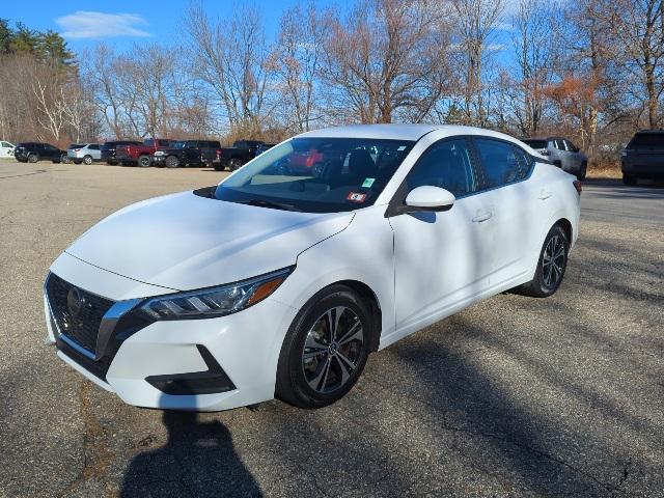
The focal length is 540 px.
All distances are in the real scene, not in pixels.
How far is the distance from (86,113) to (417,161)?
7232 cm

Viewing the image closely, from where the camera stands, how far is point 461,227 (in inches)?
148

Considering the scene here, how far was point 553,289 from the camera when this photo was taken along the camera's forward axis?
505 cm

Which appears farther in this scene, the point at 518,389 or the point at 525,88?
the point at 525,88

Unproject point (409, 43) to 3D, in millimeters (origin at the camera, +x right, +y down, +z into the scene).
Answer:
(4365, -11631, 30594)

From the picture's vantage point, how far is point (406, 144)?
3.75 metres

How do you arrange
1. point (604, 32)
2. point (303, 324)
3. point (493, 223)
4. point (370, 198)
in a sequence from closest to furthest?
point (303, 324), point (370, 198), point (493, 223), point (604, 32)

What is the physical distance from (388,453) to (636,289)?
3.83m

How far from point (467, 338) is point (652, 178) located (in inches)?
630

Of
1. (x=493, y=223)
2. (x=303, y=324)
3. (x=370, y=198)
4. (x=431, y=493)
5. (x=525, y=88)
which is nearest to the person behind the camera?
(x=431, y=493)

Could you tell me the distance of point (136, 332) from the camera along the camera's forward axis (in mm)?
2514

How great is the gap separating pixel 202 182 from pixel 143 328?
18.8m

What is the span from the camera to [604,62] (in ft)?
87.0

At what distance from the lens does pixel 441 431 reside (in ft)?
9.32

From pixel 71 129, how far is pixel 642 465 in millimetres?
73677

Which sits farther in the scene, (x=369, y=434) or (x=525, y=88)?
(x=525, y=88)

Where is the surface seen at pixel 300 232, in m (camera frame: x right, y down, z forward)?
(-0.17, -0.09, 2.95)

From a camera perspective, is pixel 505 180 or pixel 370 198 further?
pixel 505 180

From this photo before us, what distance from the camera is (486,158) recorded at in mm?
4312

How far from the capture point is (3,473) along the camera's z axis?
247 cm

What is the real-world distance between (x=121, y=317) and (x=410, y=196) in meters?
1.77

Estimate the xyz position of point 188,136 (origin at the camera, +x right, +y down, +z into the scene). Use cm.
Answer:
(-1497, -1173, 5644)

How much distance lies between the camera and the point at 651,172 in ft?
54.7
